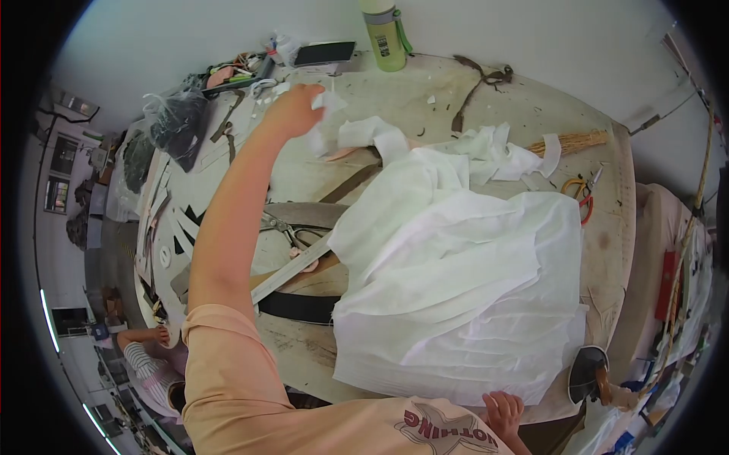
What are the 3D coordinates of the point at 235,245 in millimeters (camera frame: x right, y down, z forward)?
(-157, 27, 226)

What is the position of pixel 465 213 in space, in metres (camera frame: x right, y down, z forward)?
(0.156, -0.013, 0.396)

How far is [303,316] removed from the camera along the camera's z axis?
0.690 m

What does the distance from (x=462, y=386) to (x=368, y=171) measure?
512mm

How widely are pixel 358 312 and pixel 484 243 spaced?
0.266 metres

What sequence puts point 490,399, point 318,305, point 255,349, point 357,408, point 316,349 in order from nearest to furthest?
point 255,349
point 357,408
point 490,399
point 316,349
point 318,305

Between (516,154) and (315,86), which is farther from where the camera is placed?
(516,154)

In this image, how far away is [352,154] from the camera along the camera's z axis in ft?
1.596

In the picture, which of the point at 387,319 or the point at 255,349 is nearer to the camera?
the point at 255,349

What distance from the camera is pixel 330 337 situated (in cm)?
46.2

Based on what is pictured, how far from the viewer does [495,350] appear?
39.1 centimetres

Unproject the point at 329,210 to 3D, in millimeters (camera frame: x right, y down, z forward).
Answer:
(-98, -21, 475)

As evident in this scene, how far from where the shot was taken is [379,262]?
1.362 ft

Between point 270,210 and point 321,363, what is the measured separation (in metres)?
0.371

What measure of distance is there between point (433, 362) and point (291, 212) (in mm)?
436

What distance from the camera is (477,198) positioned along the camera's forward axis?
39.6cm

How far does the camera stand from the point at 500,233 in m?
0.396

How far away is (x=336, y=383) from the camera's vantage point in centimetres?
44.9

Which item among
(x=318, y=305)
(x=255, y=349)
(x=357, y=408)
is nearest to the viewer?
(x=255, y=349)

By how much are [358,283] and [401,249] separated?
0.325 feet

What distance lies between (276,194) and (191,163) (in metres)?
0.392

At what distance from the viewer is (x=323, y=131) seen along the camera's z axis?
0.510 metres

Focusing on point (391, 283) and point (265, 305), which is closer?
point (391, 283)
